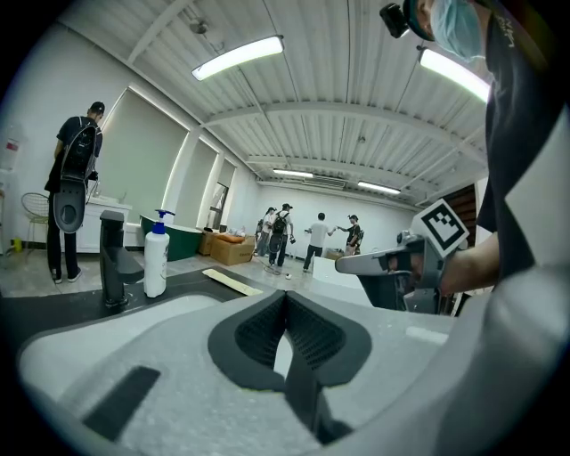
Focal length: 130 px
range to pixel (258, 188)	16.9 feet
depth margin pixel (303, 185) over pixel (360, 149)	6.7 feet
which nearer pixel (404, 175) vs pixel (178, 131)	Pixel (178, 131)
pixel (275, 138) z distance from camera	8.5 feet
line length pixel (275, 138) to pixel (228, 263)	9.2 feet
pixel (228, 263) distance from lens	8.4 feet
